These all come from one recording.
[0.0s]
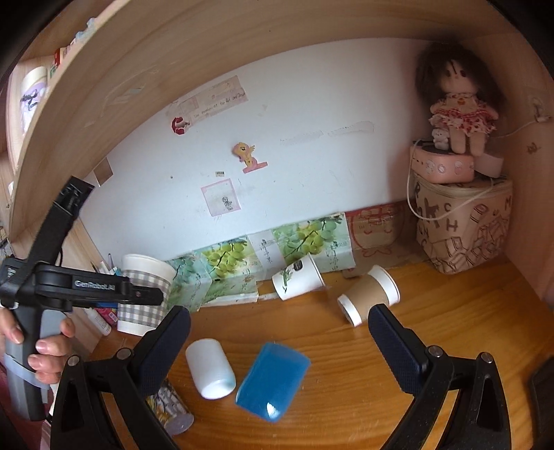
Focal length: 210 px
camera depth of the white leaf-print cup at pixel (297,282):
0.377 meters
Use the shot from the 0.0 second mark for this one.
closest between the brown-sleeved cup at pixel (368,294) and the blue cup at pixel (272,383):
the blue cup
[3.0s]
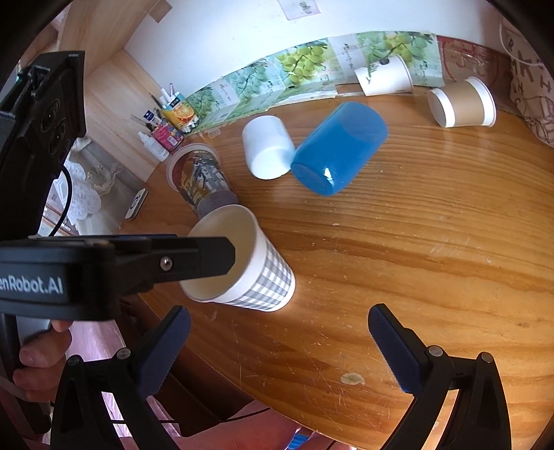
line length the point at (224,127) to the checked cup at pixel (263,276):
0.458 meters
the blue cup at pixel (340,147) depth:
0.174 meters
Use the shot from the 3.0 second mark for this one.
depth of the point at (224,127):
0.453 meters
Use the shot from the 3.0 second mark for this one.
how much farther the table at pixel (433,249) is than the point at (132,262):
0.097 meters
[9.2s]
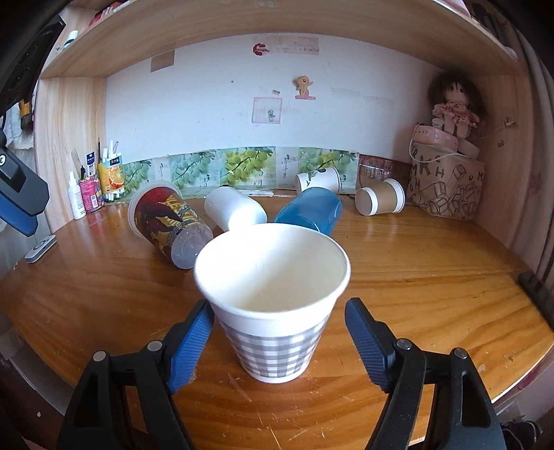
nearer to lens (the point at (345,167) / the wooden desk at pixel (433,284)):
the wooden desk at pixel (433,284)
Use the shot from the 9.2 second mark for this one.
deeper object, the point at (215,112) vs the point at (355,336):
the point at (215,112)
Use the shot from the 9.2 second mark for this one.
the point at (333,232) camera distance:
0.310 meters
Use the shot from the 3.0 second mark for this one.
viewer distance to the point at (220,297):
0.121 meters
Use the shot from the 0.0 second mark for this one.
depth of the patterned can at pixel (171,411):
0.201 meters
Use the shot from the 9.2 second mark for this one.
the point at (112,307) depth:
0.161 meters
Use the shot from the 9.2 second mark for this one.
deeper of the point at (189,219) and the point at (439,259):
the point at (439,259)
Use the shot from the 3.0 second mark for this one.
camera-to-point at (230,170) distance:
0.336 meters
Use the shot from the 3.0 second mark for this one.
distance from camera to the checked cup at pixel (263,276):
0.138 meters
